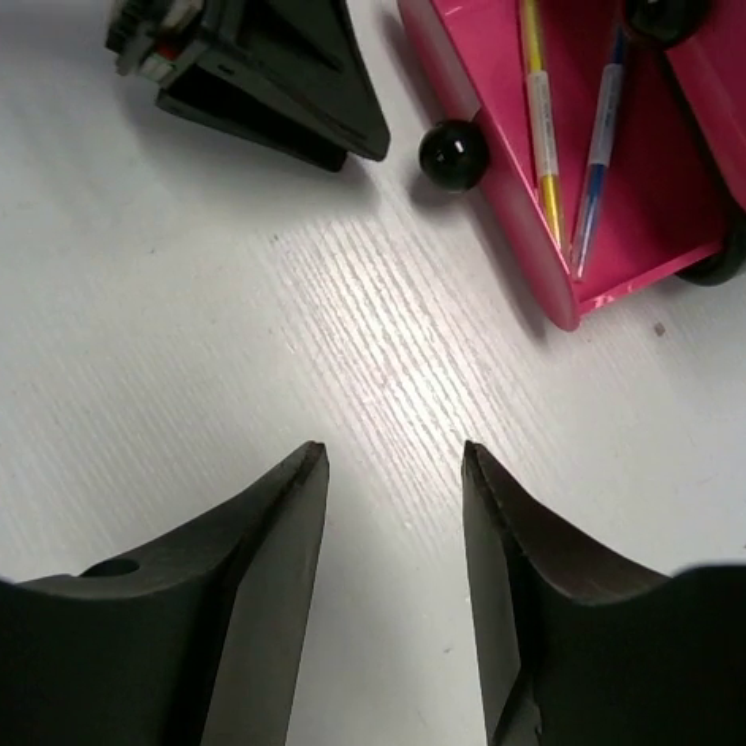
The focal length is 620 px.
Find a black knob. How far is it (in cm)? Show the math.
Pixel: (453, 149)
Edges: (454, 121), (454, 190)
Apparent span = 190 - 121 = 69 px
Actual span ≈ 2.7 cm
Distance = focal length · actual span / apparent span = 620 · 2.7 / 69 = 24.3 cm
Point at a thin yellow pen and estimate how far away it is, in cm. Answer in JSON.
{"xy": [537, 79], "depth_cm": 27.9}
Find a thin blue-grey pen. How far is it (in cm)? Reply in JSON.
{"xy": [601, 151], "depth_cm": 27.9}
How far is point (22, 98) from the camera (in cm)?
26.9
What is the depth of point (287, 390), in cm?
27.4
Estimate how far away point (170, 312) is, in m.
0.27
